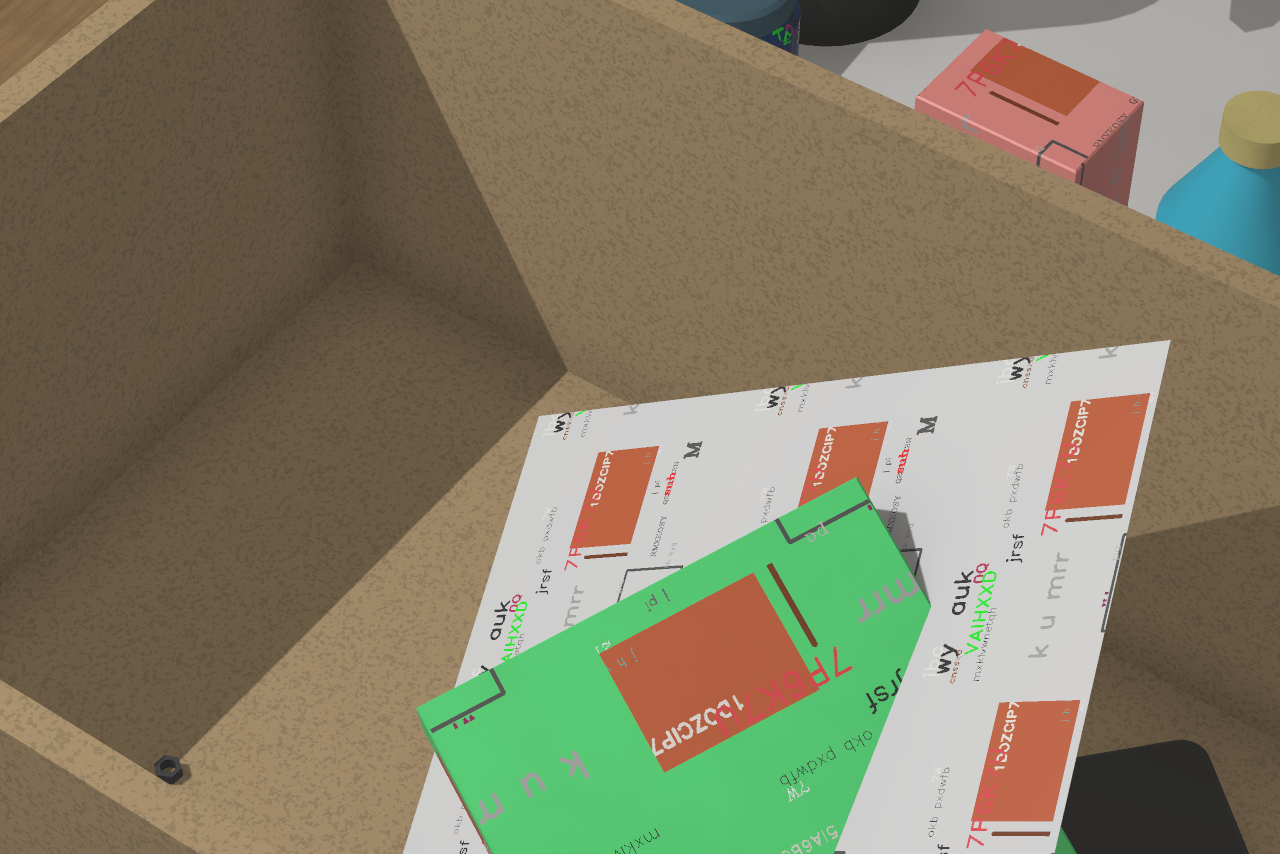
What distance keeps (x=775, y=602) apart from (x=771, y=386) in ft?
0.752

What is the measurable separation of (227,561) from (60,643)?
0.076 meters

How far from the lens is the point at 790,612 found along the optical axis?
42.14 inches

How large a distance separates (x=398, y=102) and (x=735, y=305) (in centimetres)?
17.1

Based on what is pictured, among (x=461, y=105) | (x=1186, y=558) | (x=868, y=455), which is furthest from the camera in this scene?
(x=461, y=105)

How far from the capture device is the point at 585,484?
1221mm

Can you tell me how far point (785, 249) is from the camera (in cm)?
122.8

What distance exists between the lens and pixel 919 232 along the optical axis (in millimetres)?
1175

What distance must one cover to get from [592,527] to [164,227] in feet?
0.716

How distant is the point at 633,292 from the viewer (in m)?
1.304

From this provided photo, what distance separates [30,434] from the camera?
1.255 metres

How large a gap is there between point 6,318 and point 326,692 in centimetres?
19.1

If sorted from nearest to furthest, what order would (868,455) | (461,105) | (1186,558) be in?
(868,455), (1186,558), (461,105)

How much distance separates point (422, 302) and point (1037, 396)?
0.389 meters

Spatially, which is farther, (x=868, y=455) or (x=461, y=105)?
(x=461, y=105)

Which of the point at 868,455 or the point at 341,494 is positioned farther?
the point at 341,494

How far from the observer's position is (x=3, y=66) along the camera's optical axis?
2.552 m

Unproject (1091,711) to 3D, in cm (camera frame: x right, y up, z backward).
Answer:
(17.6, -11.1, -124.4)

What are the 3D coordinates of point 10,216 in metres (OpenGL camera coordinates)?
(-0.234, 0.078, -1.181)

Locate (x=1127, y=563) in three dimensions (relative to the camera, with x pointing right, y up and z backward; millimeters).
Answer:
(187, -52, -1222)

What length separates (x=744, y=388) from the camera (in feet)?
4.262

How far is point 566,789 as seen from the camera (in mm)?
1053

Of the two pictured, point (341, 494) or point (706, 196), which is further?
point (341, 494)
